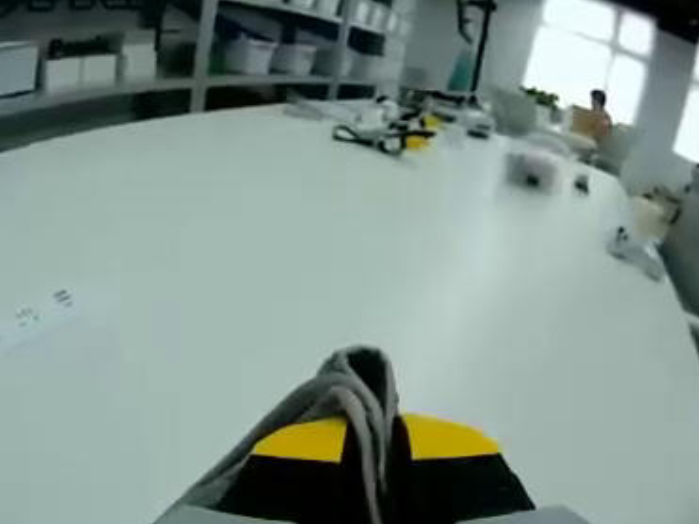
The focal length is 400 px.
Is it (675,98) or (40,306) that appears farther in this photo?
(675,98)

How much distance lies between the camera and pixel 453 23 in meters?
4.795

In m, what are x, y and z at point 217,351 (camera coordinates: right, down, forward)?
(-0.099, 0.067, 0.284)

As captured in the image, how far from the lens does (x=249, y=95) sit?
10.180 feet

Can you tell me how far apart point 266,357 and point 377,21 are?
397.9 cm

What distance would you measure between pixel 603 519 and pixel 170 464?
275 millimetres

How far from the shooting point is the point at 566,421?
0.265 metres

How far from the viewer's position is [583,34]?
13.444 ft

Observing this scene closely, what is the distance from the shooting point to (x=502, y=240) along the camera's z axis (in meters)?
0.556

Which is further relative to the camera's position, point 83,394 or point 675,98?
point 675,98

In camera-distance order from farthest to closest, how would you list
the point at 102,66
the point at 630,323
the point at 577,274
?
1. the point at 102,66
2. the point at 577,274
3. the point at 630,323

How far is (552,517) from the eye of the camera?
0.178ft

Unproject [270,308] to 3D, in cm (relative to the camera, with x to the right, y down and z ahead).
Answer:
(-6.9, 4.0, 34.2)

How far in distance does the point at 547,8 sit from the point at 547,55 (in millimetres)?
712

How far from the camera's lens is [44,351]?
0.235 m

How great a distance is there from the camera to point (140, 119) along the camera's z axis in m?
2.423

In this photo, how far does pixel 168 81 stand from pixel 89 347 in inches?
84.56

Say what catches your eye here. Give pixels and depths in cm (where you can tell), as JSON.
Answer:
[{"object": "grey towel", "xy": [358, 389]}, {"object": "white table", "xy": [230, 242], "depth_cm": 42.8}]
